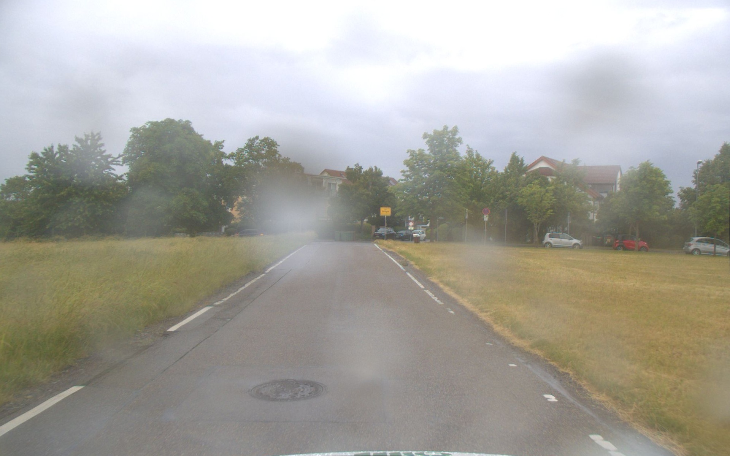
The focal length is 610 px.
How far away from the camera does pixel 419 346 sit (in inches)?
314

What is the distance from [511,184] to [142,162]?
38211 millimetres

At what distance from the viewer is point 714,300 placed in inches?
503

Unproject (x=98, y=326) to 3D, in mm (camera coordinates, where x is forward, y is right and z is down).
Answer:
(7153, -3178, 1136)

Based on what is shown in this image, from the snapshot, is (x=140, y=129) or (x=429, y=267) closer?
(x=429, y=267)

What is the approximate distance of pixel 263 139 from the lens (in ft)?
196

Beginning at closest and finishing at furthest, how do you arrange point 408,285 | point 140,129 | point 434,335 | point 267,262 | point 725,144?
point 434,335 → point 408,285 → point 267,262 → point 140,129 → point 725,144

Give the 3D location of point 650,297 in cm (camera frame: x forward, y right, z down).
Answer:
(1278, 582, 145)

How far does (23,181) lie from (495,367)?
52288 millimetres

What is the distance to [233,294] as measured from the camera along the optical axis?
14.5 metres

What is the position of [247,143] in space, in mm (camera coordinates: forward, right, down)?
(59573, -11963, -7521)

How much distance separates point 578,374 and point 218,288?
10585mm

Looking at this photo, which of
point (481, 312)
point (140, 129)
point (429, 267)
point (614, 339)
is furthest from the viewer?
point (140, 129)

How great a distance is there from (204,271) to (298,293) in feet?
7.62

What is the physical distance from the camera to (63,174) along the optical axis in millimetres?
50437

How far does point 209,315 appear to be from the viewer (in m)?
10.9

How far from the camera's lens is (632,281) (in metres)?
16.8

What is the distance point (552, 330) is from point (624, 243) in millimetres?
48299

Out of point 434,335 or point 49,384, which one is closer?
point 49,384

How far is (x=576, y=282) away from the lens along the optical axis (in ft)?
51.2

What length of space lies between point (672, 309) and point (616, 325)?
2.14m

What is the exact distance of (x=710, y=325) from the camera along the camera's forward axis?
895cm

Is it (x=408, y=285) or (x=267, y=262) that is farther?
(x=267, y=262)
